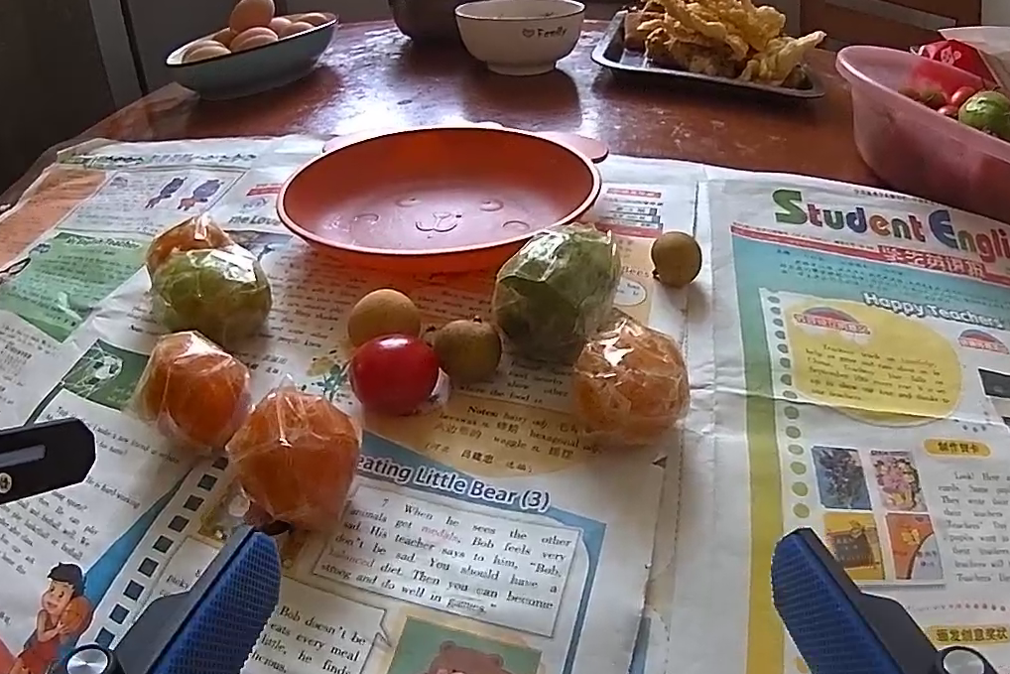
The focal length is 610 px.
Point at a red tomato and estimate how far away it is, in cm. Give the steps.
Pixel: (392, 368)
Edge pixels: (350, 374), (439, 374)
Size in pixels = 439 − 350 = 89 px
Physical size ≈ 3.0 cm
Distance from the camera = focal length × physical size ÷ size in pixels = 610 × 3.0 ÷ 89 = 20.6 cm
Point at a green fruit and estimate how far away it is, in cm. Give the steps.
Pixel: (463, 345)
Edge pixels: (438, 363), (500, 338)
Size in pixels = √((500 − 438)² + (363 − 338)²) = 67 px
Physical size ≈ 2.3 cm
Distance from the camera = focal length × physical size ÷ size in pixels = 610 × 2.3 ÷ 67 = 20.9 cm
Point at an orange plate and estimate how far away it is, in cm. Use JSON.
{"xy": [414, 198], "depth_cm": 31.6}
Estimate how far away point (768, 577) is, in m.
0.16
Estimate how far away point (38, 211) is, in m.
0.36
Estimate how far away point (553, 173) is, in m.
0.31
